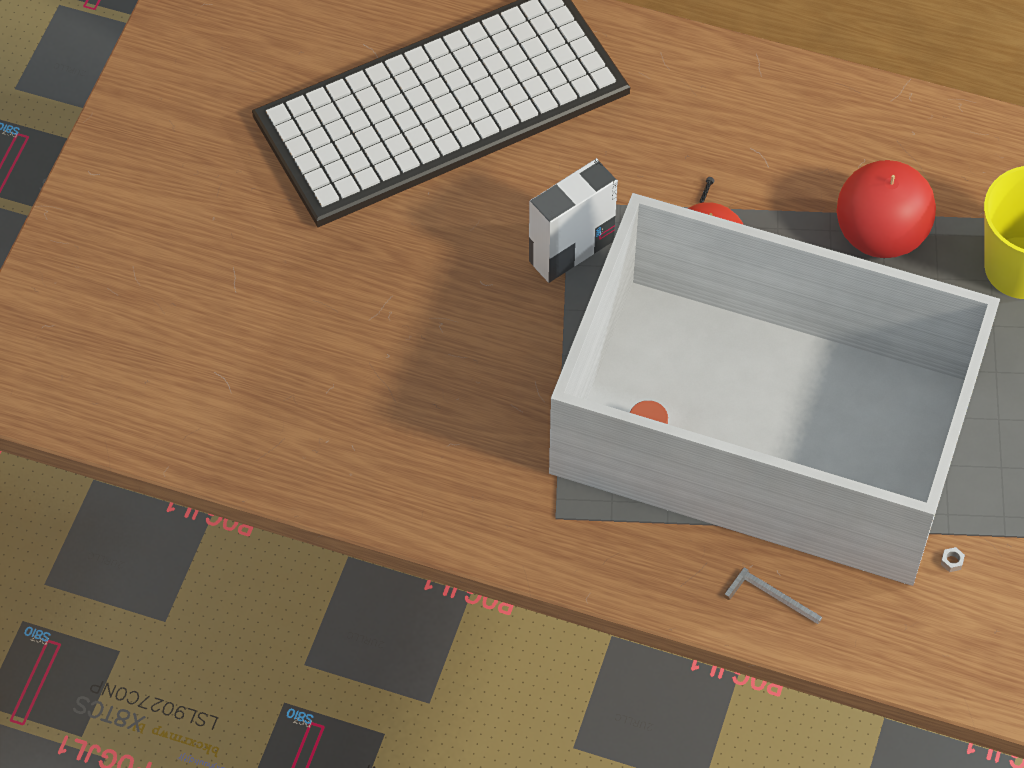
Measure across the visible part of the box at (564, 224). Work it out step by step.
Physical span ≈ 8.7 cm
Opposite edges: (529, 248), (616, 191)
Span in the image = sqrt((616 - 529)^2 + (248 - 191)^2) = 104 px
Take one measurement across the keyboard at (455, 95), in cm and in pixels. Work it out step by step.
Physical span ≈ 30.0 cm
Opposite edges: (284, 169), (594, 36)
Span in the image = sqrt((594 - 284)^2 + (169 - 36)^2) = 337 px
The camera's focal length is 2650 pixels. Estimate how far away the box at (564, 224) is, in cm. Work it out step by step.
Depth = focal length * physical span / span in the image = 2650 * 8.7 / 104 = 221.7 cm
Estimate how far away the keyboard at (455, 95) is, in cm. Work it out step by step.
Depth = focal length * physical span / span in the image = 2650 * 30.0 / 337 = 235.9 cm
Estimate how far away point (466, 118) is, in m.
2.28
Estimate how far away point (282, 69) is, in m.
2.33
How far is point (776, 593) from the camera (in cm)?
206.1
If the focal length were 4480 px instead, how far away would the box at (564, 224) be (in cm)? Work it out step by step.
Depth = focal length * physical span / span in the image = 4480 * 8.7 / 104 = 374.8 cm
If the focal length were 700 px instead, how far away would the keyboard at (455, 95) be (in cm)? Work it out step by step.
Depth = focal length * physical span / span in the image = 700 * 30.0 / 337 = 62.3 cm
